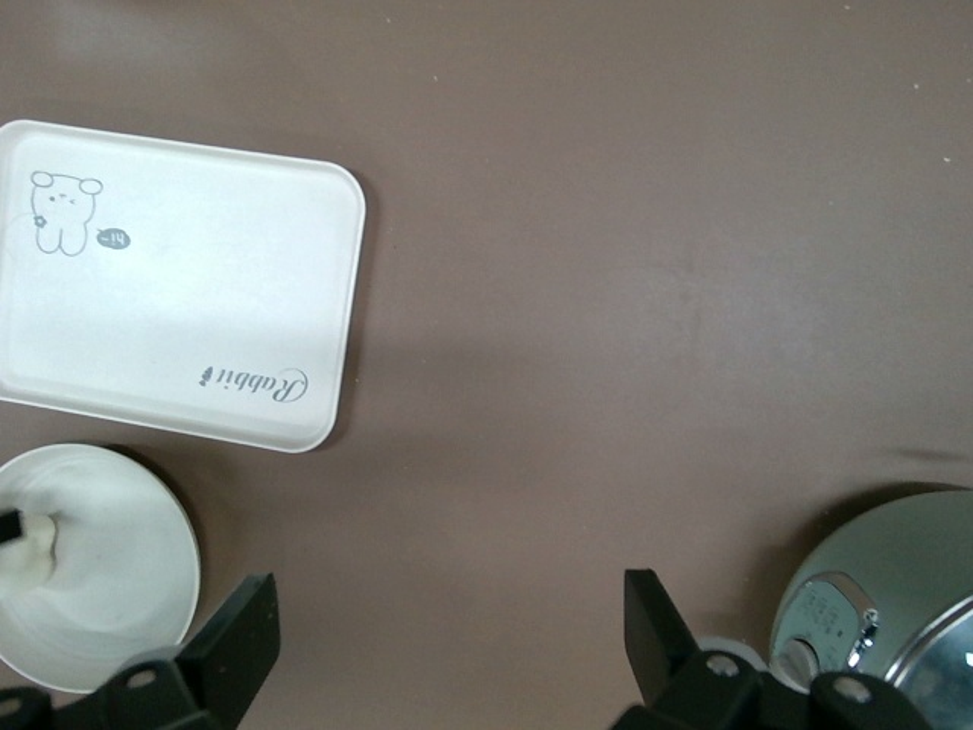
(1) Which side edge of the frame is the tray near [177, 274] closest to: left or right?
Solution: left
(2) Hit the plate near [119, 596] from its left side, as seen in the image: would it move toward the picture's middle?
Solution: yes
